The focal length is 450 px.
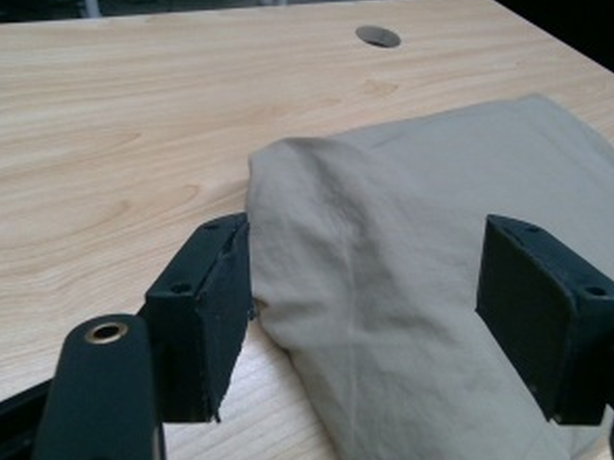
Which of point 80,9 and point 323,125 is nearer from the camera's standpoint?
point 323,125

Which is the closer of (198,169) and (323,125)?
(198,169)

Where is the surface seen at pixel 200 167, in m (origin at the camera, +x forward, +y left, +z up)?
(0.298, 0.070, 0.041)

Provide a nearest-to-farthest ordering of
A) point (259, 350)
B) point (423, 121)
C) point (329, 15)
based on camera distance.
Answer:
point (259, 350)
point (423, 121)
point (329, 15)

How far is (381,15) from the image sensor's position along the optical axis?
20.29 inches

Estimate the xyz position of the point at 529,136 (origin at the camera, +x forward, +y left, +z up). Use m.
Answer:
(0.295, -0.149, 0.063)

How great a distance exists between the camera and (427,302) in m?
0.192

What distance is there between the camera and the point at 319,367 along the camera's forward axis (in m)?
0.195

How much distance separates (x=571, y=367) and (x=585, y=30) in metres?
1.060

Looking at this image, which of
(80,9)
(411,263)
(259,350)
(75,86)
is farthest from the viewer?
(80,9)

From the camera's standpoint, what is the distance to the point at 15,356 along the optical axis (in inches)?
7.90

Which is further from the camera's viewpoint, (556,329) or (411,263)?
(411,263)

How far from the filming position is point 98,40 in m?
0.382

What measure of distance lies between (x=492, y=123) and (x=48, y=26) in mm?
370

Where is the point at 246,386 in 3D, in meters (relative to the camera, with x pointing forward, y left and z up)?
(0.208, 0.027, -0.071)

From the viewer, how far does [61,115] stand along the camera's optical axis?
12.24 inches

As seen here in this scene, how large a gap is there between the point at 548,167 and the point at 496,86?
0.201 metres

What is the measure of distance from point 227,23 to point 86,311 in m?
0.329

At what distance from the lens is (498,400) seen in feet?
0.609

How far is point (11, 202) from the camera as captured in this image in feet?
0.839

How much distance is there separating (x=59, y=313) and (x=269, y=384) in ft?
0.346

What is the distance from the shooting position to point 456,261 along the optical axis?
20.4 centimetres

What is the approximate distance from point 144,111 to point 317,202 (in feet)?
0.575
